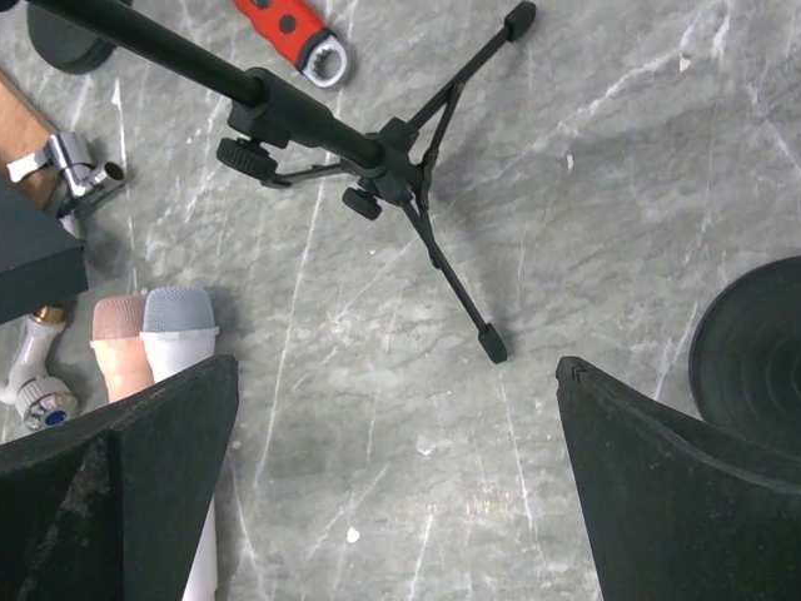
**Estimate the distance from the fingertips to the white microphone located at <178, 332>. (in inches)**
9.9 in

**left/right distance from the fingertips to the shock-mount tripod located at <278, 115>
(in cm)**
left: 4.2 cm

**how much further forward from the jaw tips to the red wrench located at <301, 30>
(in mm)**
277 mm

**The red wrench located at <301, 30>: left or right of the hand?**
left

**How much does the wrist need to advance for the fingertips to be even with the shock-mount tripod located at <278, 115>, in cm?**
8.8 cm

